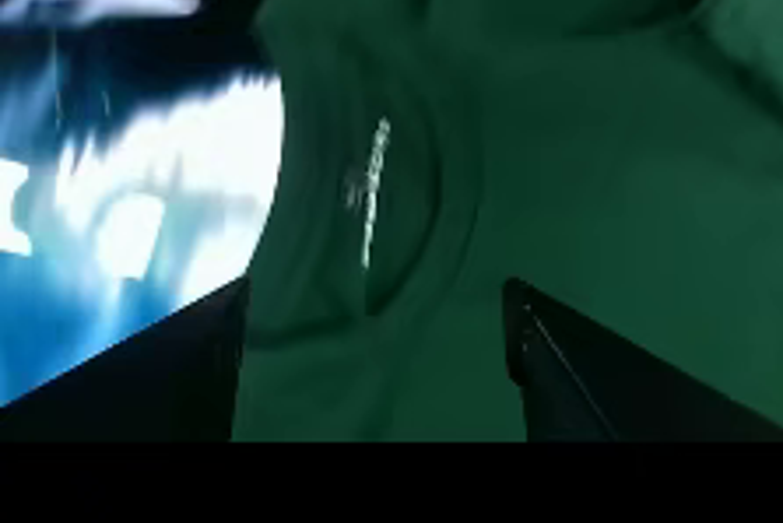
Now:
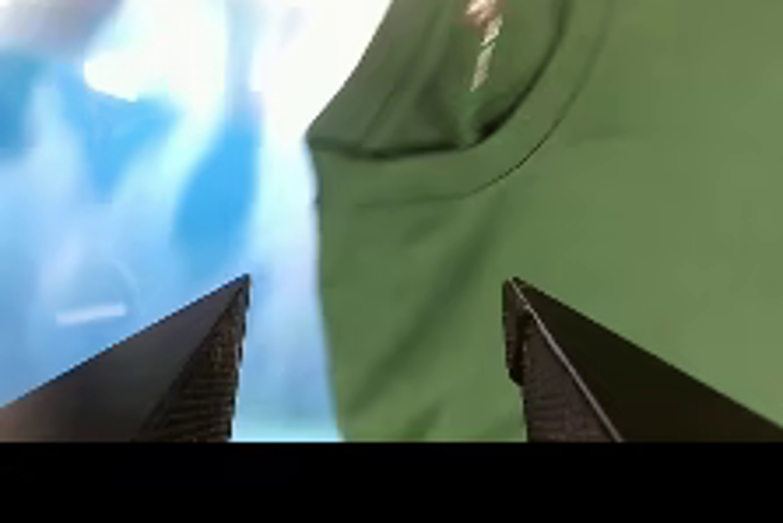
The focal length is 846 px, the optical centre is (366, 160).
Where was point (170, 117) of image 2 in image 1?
[93, 316]
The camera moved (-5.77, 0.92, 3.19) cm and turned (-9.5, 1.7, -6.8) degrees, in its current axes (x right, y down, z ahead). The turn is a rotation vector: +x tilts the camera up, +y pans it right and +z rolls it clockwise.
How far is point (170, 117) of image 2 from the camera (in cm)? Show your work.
Match in image 1: (93, 316)
Lens distortion: small
With the camera's turn undone = (93, 316) rotated by (9.5, -1.7, 6.8) degrees = (61, 141)
Disparity in x = 61 - 170 = -109 px
Pixels from centre = 61 - 366 = -305 px
Depth = (focal length * move right - pixels from centre * move ahead) / disparity = (846 * (-5.77) - (-305) * 3.19) / (-109) = (-4881.42 - (-972.95)) / (-109) = -3908.47 / (-109) = 35.9 cm
